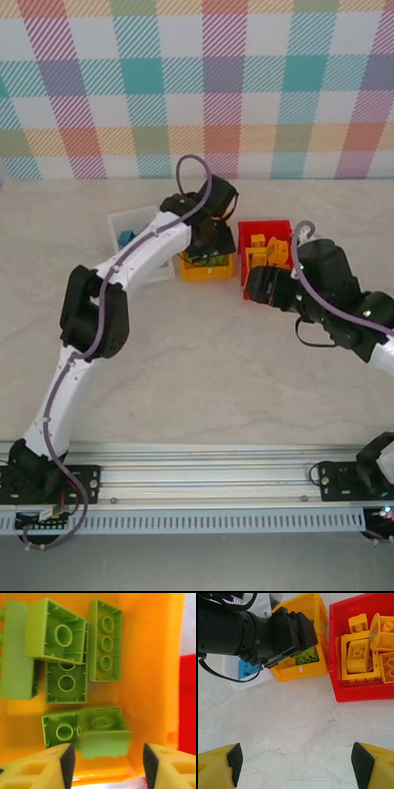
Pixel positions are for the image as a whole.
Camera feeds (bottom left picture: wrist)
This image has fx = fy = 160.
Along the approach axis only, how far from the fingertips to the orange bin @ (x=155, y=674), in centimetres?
Roughly 2.4 centimetres.

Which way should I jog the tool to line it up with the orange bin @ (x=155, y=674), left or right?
Right.

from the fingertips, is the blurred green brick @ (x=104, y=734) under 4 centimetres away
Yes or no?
Yes.

